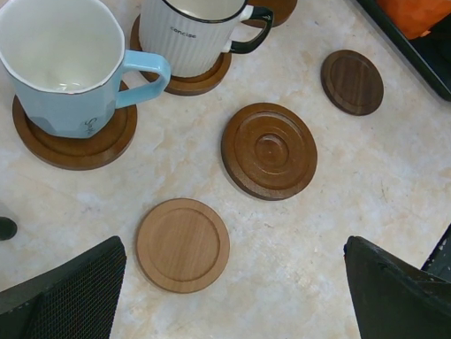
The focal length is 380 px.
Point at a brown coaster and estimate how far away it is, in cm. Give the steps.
Pixel: (268, 148)
Opposite edges: (233, 116), (304, 187)
Size in pixels = √((304 − 233)² + (187 − 116)²) = 100 px
True size ≈ 10.8 cm
Depth = focal length × true size / size in pixels = 380 × 10.8 / 100 = 41.0 cm
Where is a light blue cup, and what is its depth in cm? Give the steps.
Pixel: (57, 34)
Opposite edges: (25, 112), (113, 15)
Size in pixels = √((113 − 25)² + (112 − 15)²) = 131 px
True size ≈ 9.9 cm
Depth = focal length × true size / size in pixels = 380 × 9.9 / 131 = 28.7 cm
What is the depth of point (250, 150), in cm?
40.6
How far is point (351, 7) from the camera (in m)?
0.518
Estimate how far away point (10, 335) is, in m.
0.072
